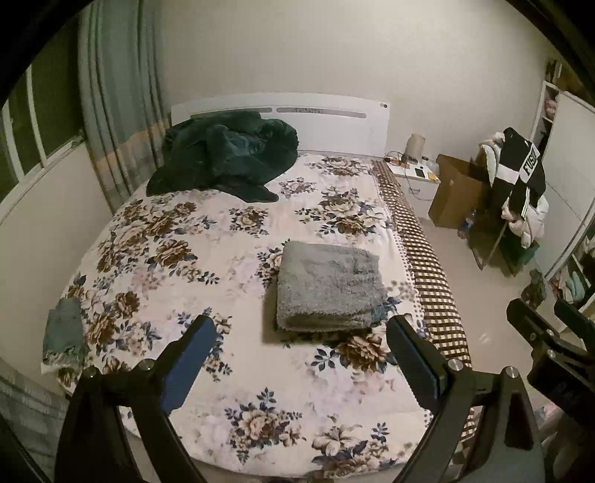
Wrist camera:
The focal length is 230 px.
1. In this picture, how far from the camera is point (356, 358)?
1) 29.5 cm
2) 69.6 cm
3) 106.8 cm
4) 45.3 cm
2)
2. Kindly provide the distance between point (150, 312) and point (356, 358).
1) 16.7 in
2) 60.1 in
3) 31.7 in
3)
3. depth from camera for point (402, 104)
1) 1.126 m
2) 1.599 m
2)
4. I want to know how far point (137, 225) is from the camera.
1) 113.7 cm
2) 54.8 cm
1)
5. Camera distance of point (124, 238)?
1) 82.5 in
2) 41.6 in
2)
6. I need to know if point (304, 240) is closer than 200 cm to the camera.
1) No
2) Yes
2)
